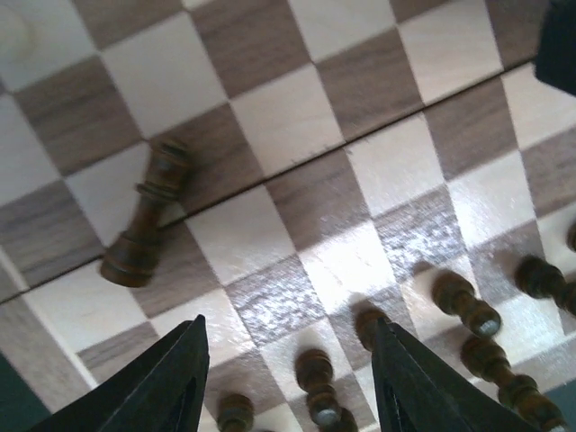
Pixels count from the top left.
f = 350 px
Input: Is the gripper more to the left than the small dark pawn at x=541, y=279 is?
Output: Yep
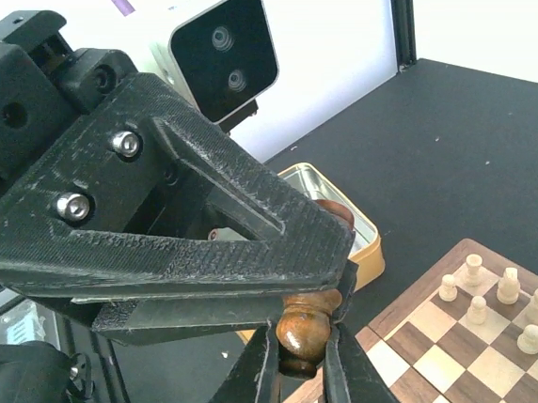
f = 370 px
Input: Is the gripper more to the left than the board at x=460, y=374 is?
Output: Yep
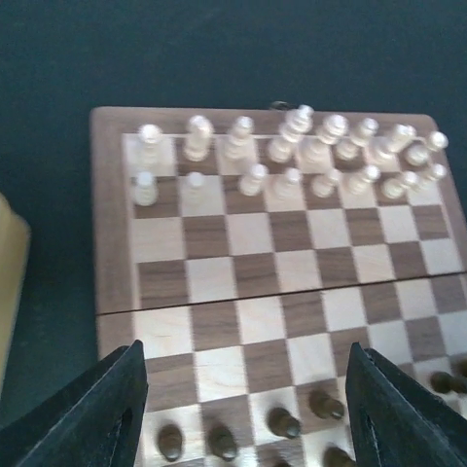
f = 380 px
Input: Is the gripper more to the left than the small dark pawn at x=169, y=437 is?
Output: Nope
